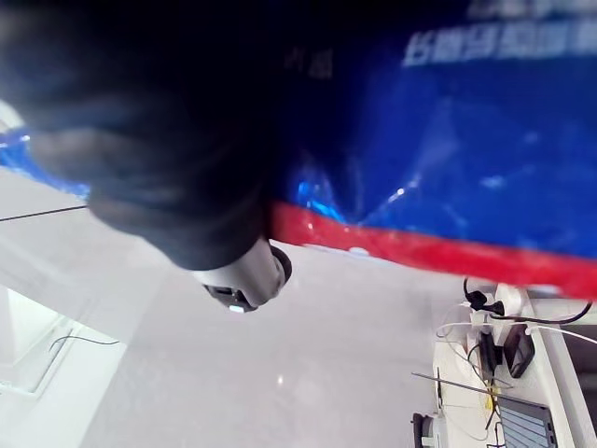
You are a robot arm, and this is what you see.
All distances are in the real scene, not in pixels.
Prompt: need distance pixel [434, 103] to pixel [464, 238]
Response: 33 millimetres.

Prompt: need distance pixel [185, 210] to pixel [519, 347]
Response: 1002 millimetres.

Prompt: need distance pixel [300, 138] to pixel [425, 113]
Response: 30 millimetres.

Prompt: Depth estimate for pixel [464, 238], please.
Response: 70 millimetres.

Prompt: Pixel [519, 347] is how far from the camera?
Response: 768 millimetres.

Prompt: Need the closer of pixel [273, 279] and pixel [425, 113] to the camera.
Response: Pixel [425, 113].

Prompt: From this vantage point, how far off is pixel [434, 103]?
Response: 61 millimetres.

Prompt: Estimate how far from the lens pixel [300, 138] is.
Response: 76 millimetres.

